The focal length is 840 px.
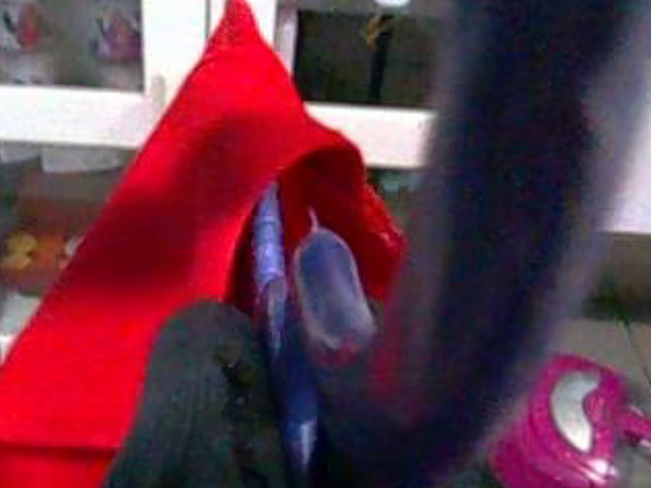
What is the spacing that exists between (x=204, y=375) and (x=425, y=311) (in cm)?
2.0

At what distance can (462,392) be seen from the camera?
0.06 meters

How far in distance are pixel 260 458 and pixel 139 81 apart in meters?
0.80

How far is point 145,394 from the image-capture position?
0.07 meters

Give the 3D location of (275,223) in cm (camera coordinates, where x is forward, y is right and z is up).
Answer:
(11.5, -0.7, 0.3)

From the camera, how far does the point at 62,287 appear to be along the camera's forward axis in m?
0.17

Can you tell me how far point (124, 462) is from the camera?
6.4 cm

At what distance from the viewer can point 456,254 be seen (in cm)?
5.7

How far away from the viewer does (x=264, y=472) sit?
2.50 inches

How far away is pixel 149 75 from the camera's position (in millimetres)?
779

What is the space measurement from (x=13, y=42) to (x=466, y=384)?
2.784ft

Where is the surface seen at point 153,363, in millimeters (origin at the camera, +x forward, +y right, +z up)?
(74, -16, -11)

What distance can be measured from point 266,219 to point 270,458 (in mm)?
54

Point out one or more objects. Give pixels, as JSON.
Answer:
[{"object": "purple hanger", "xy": [301, 390]}]

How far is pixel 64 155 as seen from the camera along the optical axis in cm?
87.1
